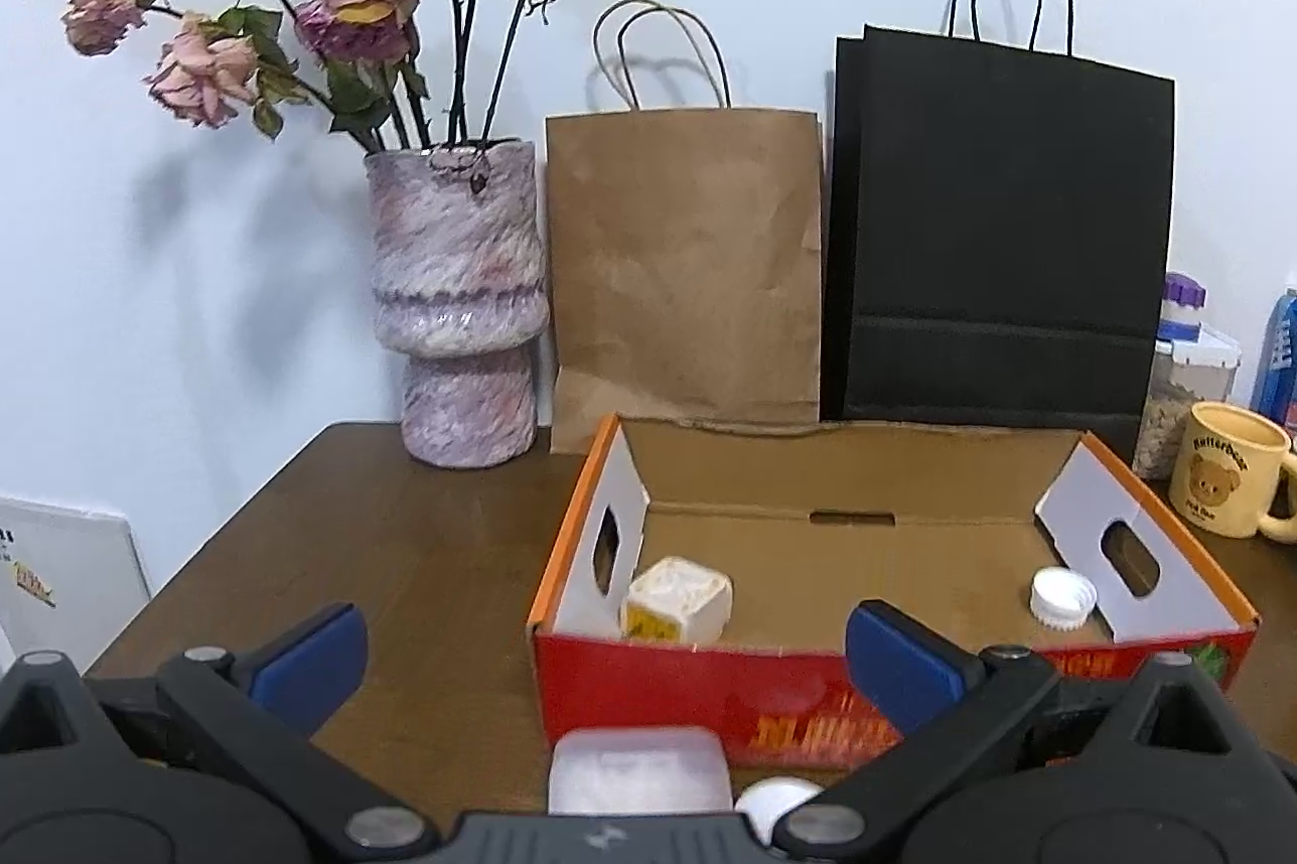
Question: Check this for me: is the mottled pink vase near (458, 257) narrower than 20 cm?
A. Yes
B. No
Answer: A. Yes

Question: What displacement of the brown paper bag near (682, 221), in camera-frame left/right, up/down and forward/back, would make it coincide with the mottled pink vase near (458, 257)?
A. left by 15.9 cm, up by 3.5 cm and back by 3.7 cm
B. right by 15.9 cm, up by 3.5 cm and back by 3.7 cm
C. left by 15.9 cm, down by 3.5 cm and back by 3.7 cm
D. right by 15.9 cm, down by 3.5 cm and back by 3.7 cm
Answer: C. left by 15.9 cm, down by 3.5 cm and back by 3.7 cm

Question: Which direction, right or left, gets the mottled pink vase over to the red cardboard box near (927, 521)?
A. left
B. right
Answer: B. right

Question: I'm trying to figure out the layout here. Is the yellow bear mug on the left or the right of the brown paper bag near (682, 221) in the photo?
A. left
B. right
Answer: B. right

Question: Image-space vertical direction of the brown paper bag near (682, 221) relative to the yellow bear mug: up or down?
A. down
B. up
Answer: B. up

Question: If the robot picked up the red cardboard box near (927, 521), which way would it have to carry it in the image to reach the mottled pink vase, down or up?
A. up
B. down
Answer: A. up

